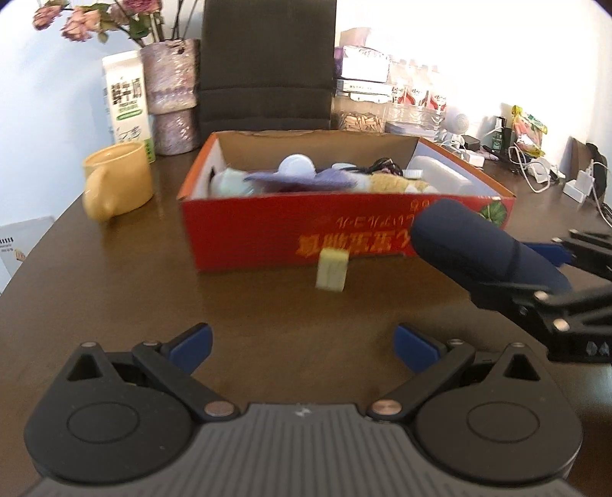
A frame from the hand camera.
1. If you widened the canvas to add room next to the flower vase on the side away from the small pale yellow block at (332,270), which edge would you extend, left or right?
left
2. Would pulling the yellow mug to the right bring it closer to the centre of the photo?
yes
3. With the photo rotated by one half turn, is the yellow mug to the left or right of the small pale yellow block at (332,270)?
right
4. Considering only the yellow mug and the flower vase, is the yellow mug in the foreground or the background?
the foreground
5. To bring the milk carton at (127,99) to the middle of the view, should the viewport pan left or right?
left
